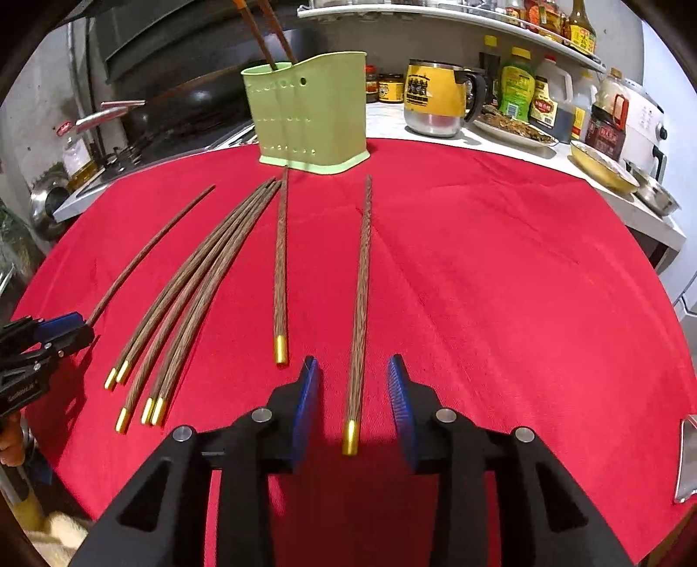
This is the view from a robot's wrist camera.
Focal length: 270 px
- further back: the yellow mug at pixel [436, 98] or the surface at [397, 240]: yellow mug at pixel [436, 98]
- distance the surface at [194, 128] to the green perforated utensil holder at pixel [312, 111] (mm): 534
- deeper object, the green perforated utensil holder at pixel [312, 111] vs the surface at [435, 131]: surface at [435, 131]
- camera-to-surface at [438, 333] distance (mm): 144
